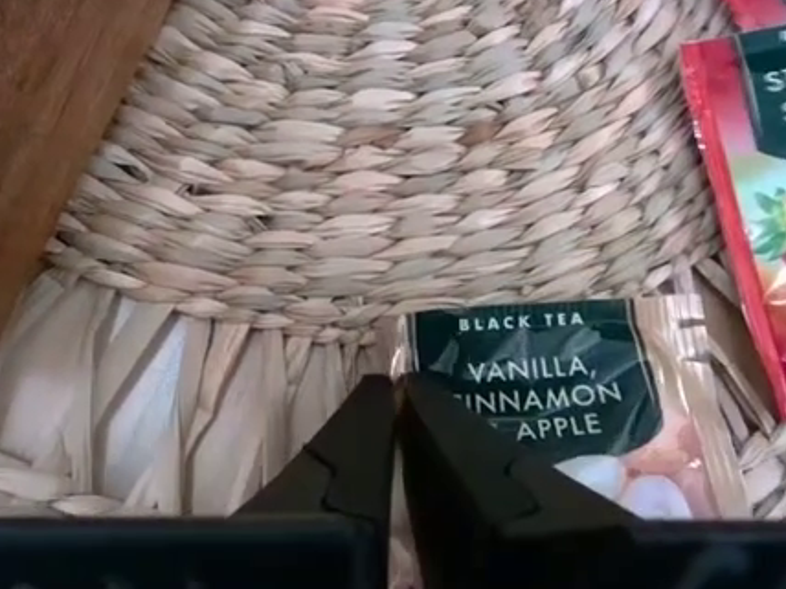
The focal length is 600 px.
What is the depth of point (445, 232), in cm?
11.1
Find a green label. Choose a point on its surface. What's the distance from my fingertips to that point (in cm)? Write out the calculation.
Where the fingertips would meet: at (400, 405), depth ≈ 11.0 cm
Green label: at (544, 367), depth ≈ 10.3 cm
Forward = object depth - fingertip depth = 10.3 - 11.0 = -0.7 cm
Right of the fingertips ≈ 2.4 cm
Down from the fingertips ≈ -0.8 cm
Distance = sqrt(forward^2 + right^2 + down^2) = sqrt((-0.7)^2 + 2.4^2 + (-0.8)^2) = 2.6 cm
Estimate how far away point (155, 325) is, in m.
0.104
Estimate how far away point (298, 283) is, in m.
0.107
